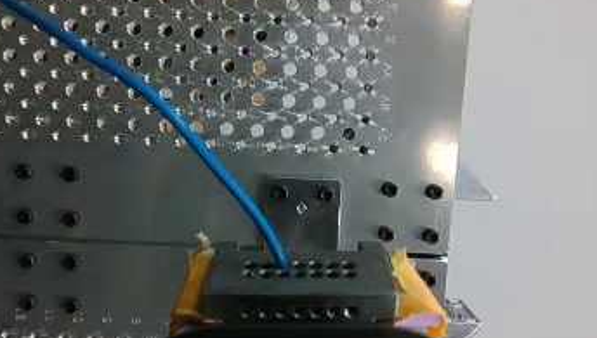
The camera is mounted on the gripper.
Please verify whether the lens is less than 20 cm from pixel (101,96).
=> no
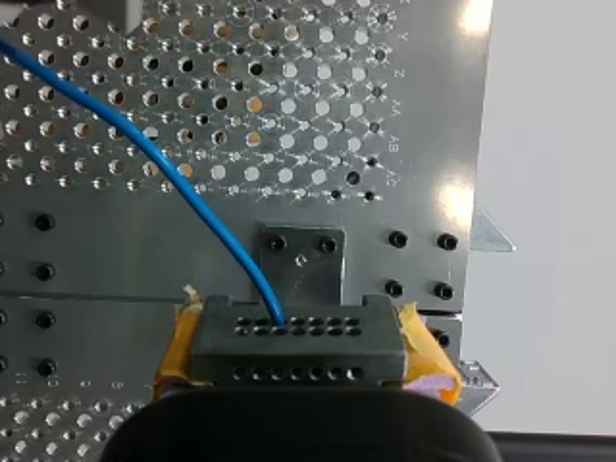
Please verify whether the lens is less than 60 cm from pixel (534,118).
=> yes
